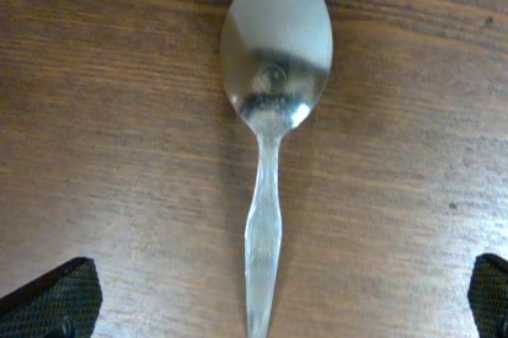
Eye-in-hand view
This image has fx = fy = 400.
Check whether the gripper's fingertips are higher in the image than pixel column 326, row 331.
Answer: yes
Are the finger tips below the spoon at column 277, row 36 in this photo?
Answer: yes
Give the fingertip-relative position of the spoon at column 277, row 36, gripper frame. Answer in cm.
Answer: 0.2 centimetres left, 5.1 centimetres up, 2.7 centimetres forward
